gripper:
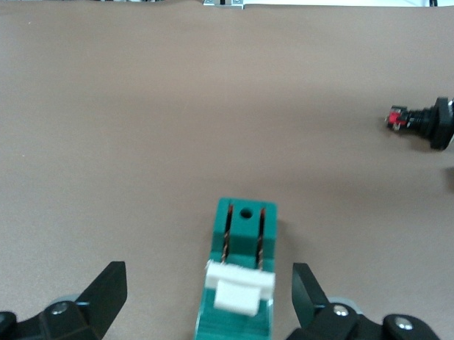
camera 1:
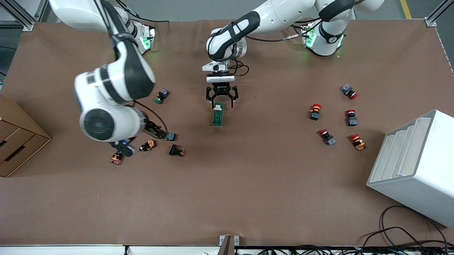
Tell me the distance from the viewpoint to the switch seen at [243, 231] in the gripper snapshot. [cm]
~18.0 centimeters
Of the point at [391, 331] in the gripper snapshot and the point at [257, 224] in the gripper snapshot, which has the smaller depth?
The point at [391, 331] in the gripper snapshot
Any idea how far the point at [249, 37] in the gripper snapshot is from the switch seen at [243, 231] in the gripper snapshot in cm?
~39.9 centimeters
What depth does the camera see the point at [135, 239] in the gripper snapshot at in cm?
~22.8 centimeters
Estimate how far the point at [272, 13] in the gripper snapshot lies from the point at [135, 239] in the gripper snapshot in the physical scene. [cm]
~51.2 centimeters
